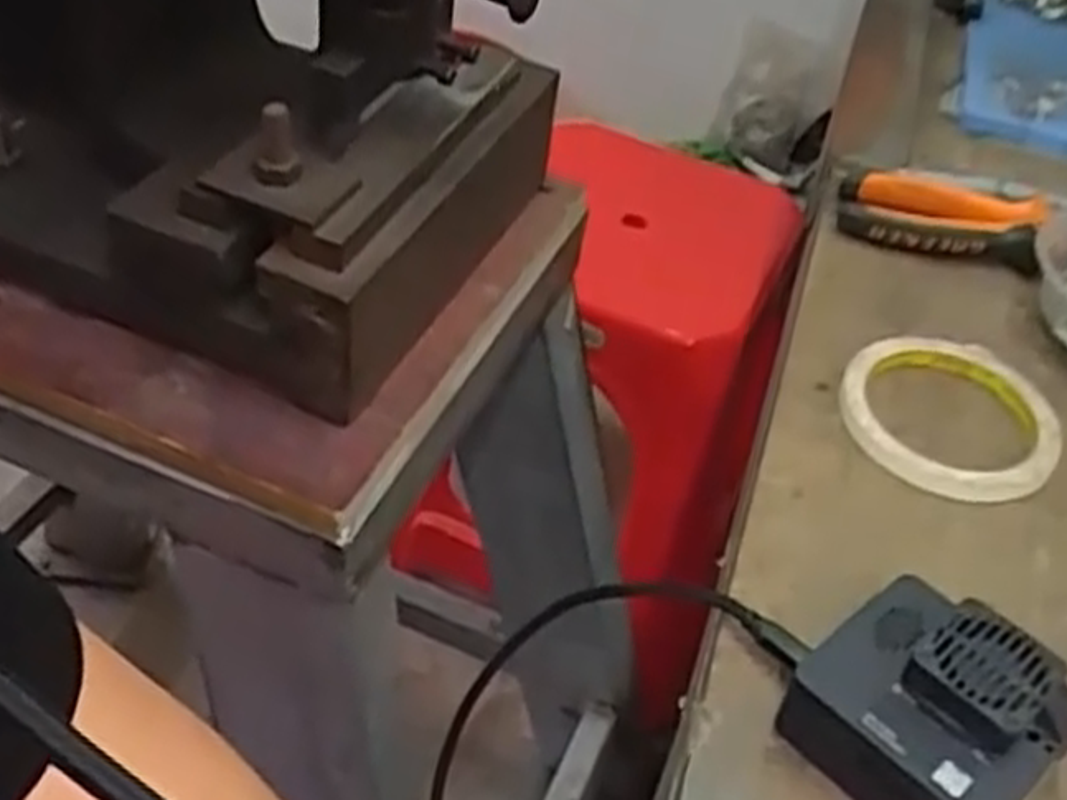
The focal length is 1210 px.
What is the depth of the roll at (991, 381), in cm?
55.7
